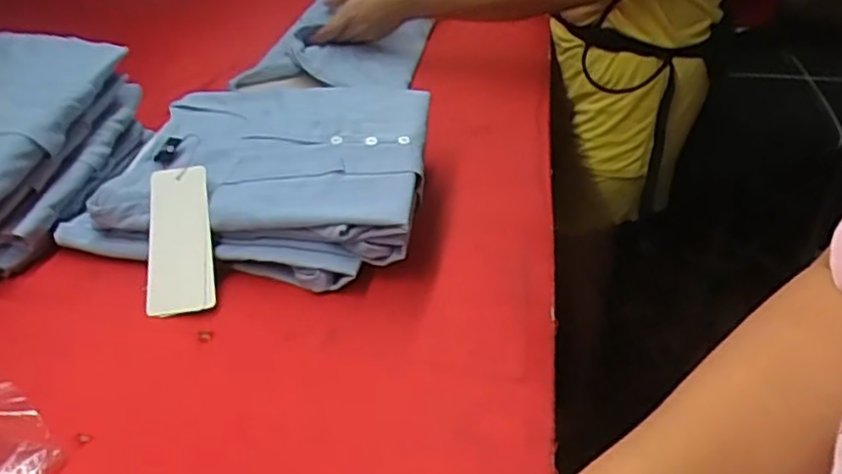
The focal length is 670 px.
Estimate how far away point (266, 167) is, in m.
0.566
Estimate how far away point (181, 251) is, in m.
0.524
